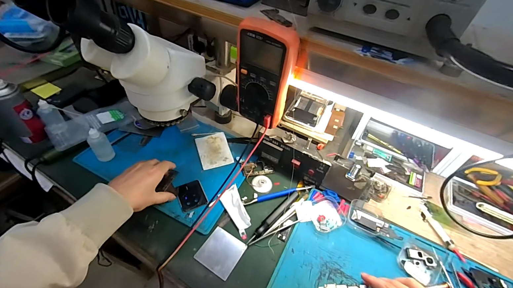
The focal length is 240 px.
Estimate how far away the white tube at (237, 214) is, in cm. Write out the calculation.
Edges: (226, 190), (246, 238)
Physical span across the line of sight ≈ 10.2 cm
Span in the image = √((246 - 226)² + (238 - 190)²) = 52 px
Distance from the camera = focal length · physical span / span in the image = 240 · 10.2 / 52 = 47.1 cm
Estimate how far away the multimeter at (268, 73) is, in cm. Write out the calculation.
Edges: (273, 21), (248, 119)
Physical span across the line of sight ≈ 16.6 cm
Span in the image = √((273 - 248)² + (119 - 21)²) = 101 px
Distance from the camera = focal length · physical span / span in the image = 240 · 16.6 / 101 = 39.4 cm
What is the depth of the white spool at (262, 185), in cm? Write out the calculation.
Edges: (250, 184), (272, 184)
Physical span across the line of sight ≈ 4.8 cm
Span in the image = 272 - 250 = 22 px
Distance from the camera = focal length · physical span / span in the image = 240 · 4.8 / 22 = 52.4 cm
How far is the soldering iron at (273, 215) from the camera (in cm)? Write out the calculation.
Edges: (247, 243), (298, 192)
Physical span across the line of sight ≈ 14.1 cm
Span in the image = √((298 - 247)² + (243 - 192)²) = 72 px
Distance from the camera = focal length · physical span / span in the image = 240 · 14.1 / 72 = 47.0 cm
